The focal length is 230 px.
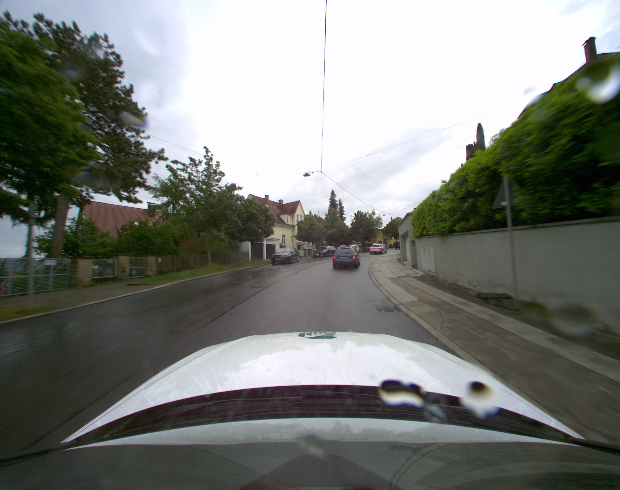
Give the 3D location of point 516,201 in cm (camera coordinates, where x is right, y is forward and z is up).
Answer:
(407, 467, 84)

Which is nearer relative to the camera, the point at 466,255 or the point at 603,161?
the point at 603,161

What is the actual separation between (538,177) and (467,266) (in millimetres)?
3517

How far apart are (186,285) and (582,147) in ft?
40.2

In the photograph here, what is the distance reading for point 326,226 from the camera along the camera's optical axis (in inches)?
1556

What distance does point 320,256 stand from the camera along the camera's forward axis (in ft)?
109

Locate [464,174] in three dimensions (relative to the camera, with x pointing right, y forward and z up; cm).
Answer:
(410, 634, 187)

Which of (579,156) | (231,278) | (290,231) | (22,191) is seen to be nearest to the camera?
(579,156)

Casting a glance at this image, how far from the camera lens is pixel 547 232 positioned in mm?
4353

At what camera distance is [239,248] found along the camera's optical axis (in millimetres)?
26876

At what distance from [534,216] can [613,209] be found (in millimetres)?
1191

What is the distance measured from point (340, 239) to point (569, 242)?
1493 inches

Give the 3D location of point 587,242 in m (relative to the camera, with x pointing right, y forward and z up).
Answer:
(4.35, 3.69, 0.03)

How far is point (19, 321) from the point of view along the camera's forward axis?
5481 millimetres

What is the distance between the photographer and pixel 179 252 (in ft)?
64.4

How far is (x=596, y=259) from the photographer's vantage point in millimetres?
3583

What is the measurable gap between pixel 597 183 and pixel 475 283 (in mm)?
3518

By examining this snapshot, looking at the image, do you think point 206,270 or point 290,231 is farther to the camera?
point 290,231

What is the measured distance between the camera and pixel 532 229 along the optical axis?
15.3 feet

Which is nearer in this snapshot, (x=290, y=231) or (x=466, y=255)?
(x=466, y=255)

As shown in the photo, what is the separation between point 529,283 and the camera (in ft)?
15.8

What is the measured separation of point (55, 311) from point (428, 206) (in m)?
12.4

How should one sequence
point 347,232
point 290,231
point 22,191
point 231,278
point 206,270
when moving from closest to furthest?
point 22,191, point 231,278, point 206,270, point 290,231, point 347,232
